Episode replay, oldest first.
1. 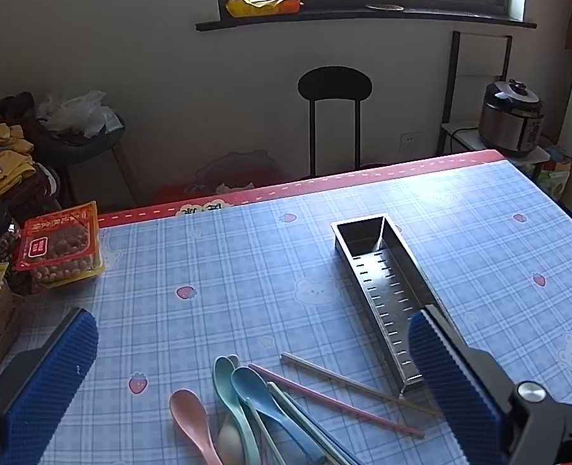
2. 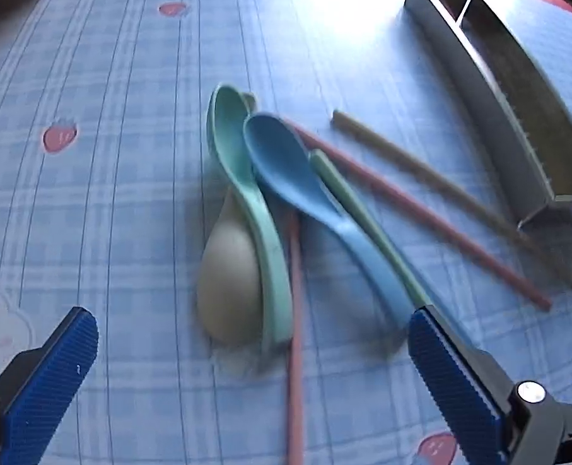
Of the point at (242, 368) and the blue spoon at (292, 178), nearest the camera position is the point at (242, 368).
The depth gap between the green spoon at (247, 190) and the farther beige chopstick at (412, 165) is 55 millimetres.
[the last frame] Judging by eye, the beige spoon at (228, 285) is 178 millimetres from the camera.
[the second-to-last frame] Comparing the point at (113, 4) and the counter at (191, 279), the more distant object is the point at (113, 4).
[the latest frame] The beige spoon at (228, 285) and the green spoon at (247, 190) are 49 millimetres apart.
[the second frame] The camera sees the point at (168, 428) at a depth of 159 millimetres.
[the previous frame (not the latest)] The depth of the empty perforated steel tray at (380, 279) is 566 millimetres.
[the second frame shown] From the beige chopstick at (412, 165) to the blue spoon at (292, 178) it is 89 millimetres.
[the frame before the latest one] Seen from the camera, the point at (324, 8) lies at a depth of 1257 millimetres.
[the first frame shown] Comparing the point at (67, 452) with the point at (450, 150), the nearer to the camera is the point at (67, 452).
